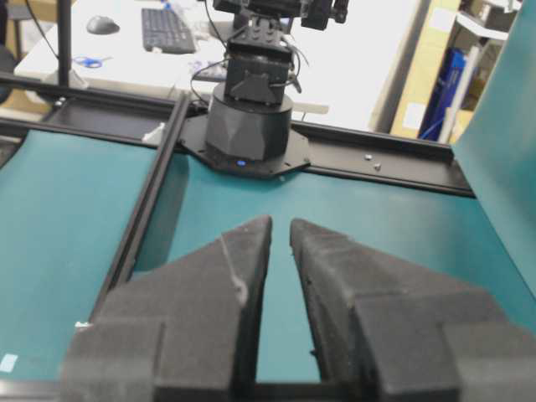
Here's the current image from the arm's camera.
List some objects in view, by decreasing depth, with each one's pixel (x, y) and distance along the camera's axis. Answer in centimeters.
1. cardboard box: [426, 63]; 229.5 cm
2. black computer keyboard: [162, 29]; 138.3 cm
3. black computer mouse: [98, 24]; 133.5 cm
4. blue scissors: [85, 61]; 117.0 cm

